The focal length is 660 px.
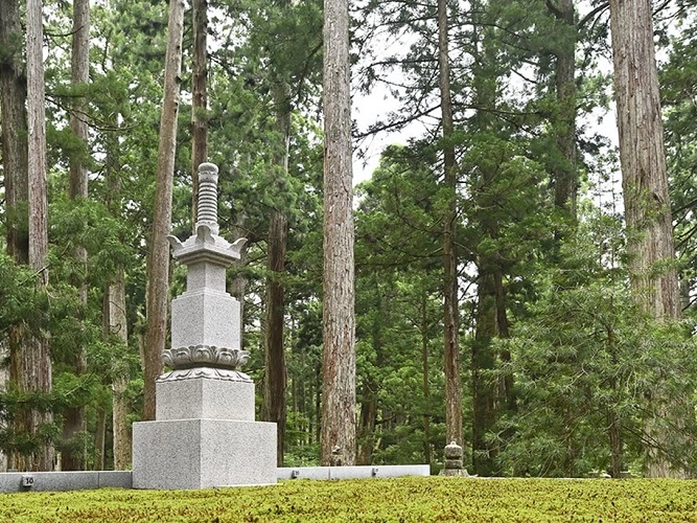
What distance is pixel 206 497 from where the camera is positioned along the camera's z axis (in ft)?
13.5

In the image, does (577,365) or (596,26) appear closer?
(577,365)

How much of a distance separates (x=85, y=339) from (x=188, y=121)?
7.42 m

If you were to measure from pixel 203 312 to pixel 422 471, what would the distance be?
3377mm

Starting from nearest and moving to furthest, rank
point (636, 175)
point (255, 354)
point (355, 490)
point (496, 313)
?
1. point (355, 490)
2. point (636, 175)
3. point (496, 313)
4. point (255, 354)

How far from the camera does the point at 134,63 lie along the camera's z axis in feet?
54.7

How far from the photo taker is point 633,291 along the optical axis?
761 centimetres

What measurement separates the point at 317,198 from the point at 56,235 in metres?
7.71

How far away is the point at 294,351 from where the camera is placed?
23.9 metres

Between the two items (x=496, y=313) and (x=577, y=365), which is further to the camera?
(x=496, y=313)

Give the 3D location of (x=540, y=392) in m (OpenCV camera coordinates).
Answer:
(2.23, 1.52, 7.66)

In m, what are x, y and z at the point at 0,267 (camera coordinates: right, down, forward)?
(-3.91, 0.06, 7.44)

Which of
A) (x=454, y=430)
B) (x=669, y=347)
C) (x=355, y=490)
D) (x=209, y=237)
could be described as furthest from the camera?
(x=454, y=430)

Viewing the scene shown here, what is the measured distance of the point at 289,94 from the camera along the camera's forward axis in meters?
16.2

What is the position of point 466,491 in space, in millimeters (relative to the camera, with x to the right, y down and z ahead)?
(791, 1537, 4421)

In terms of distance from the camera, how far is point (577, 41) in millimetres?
14472

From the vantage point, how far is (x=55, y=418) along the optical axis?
992 centimetres

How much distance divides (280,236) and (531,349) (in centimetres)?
897

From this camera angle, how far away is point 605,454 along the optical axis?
756 centimetres

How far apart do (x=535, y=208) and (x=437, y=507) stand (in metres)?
10.5

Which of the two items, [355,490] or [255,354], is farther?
[255,354]

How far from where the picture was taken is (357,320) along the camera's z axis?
18155 mm

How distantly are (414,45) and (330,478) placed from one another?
1172 cm
